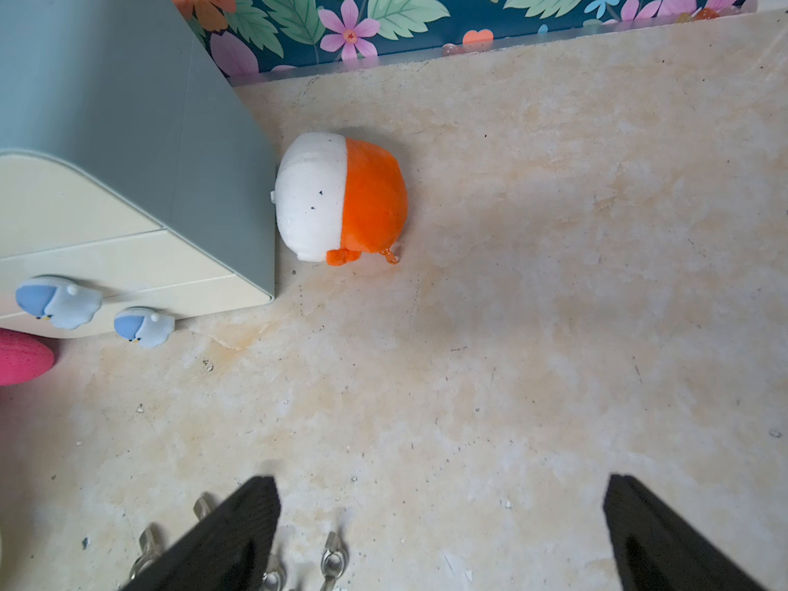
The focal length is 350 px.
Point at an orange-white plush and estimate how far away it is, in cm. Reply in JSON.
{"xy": [341, 198], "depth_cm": 23.3}
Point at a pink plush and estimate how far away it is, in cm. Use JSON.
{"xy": [12, 354], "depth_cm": 24.5}
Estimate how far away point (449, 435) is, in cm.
23.8
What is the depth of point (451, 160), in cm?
30.7
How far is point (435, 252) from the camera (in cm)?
28.0
